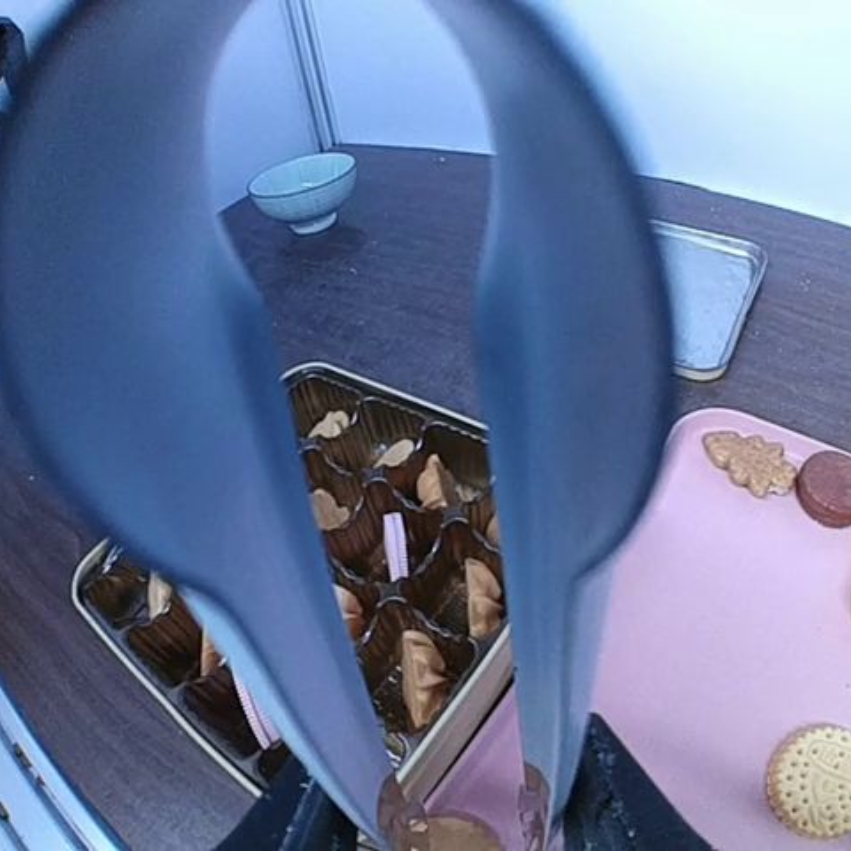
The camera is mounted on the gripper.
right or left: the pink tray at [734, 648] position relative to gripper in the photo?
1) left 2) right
2
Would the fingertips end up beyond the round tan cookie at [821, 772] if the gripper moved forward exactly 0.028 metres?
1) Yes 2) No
2
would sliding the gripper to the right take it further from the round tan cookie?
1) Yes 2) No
2
